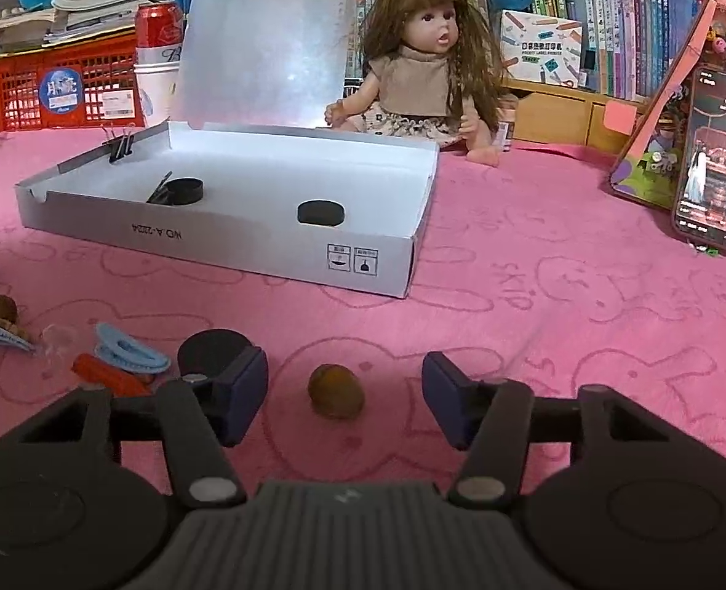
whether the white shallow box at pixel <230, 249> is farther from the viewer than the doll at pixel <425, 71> No
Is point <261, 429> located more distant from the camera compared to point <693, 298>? No
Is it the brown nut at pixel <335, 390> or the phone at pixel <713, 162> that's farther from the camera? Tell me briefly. I think the phone.
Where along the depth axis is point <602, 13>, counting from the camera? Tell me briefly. Somewhere near 482 millimetres.
